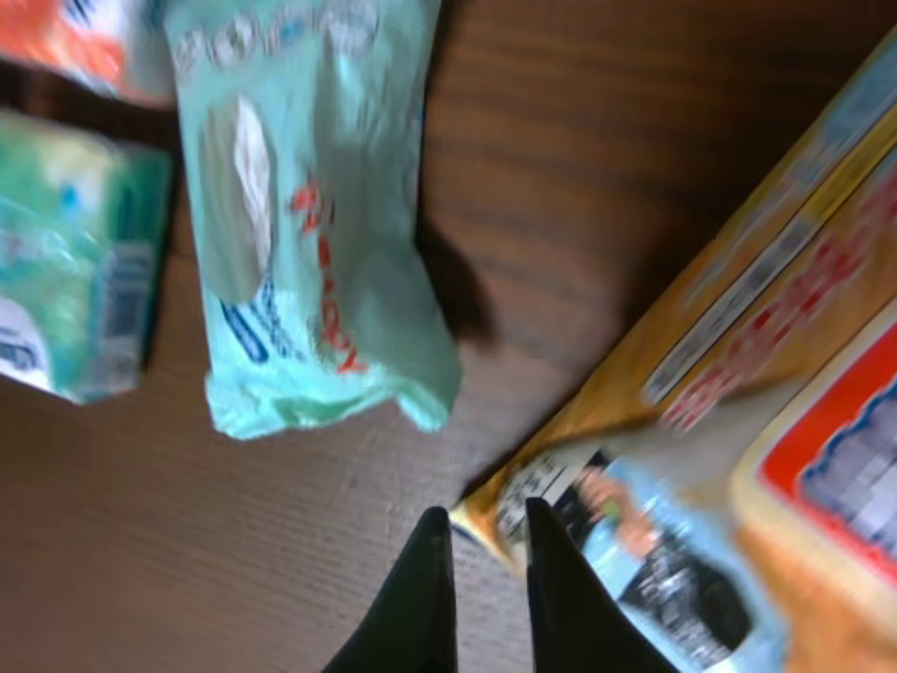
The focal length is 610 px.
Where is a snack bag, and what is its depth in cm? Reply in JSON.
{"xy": [299, 71], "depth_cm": 13.1}
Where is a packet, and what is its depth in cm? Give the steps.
Position in the image: (55, 234)
Endpoints: (33, 384), (69, 129)
Apparent span = √((69 - 33)² + (384 - 129)²) = 258 px
True span ≈ 7.2 cm
Distance from the camera = focal length · true span / apparent span = 610 · 7.2 / 258 = 17.0 cm
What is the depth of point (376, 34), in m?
0.13
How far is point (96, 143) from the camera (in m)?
0.16
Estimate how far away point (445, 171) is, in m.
0.16
